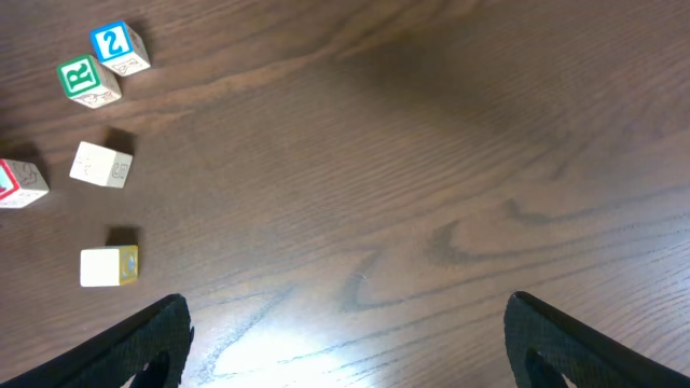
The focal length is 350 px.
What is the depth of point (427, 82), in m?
0.328
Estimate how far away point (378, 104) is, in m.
0.325
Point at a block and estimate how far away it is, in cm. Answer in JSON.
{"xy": [23, 182], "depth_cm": 28.6}
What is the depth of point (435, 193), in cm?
32.2
